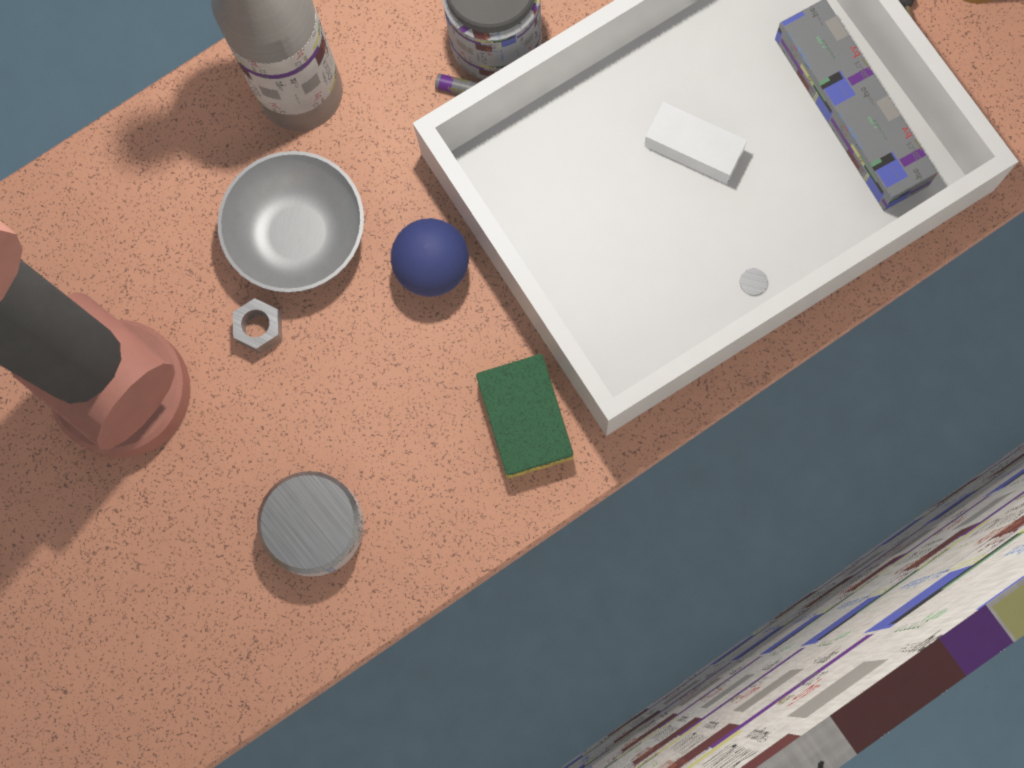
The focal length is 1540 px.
depth to the ball at pixel (429, 257) = 1.27 meters
distance from camera to the block at pixel (695, 142) = 1.32 meters
the nut at pixel (250, 313) / the spot at pixel (595, 134) distance = 0.34 meters
